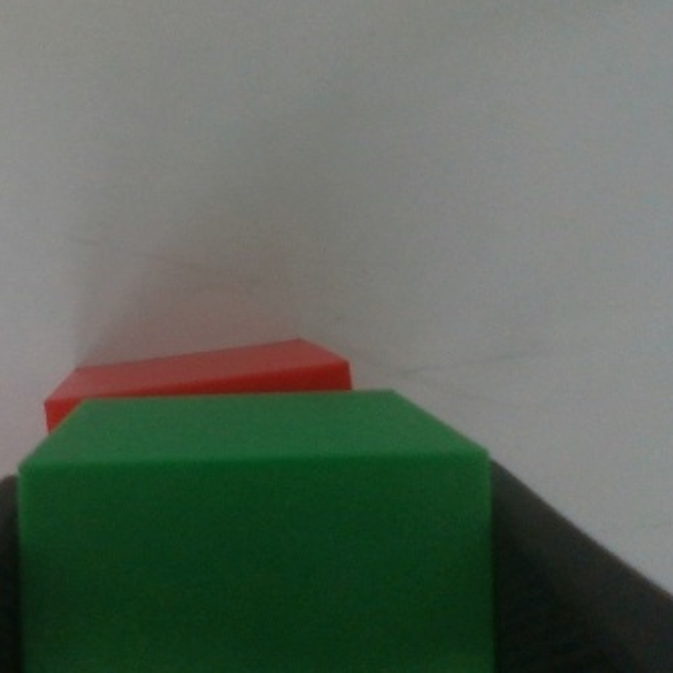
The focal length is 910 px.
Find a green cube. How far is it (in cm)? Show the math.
Location: (255, 528)
Edge pixels: (20, 535), (487, 530)
Apparent size = sqrt((487 - 20)**2 + (535 - 530)**2) = 467 px
Physical size ~ 5.1 cm
Distance = focal length * physical size / apparent size = 910 * 5.1 / 467 = 9.9 cm
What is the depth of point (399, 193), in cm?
19.9
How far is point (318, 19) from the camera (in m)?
0.20
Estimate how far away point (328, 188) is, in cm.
19.8
